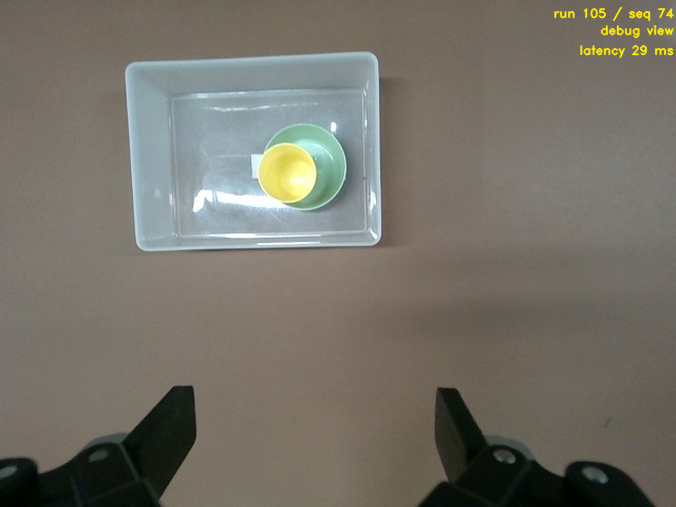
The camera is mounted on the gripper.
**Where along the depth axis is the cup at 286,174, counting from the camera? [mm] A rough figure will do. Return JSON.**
{"estimate_mm": 551}

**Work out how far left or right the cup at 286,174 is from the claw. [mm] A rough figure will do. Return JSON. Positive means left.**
{"left_mm": 64}

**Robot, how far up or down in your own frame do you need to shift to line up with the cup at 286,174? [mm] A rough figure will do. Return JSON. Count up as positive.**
{"up_mm": 140}

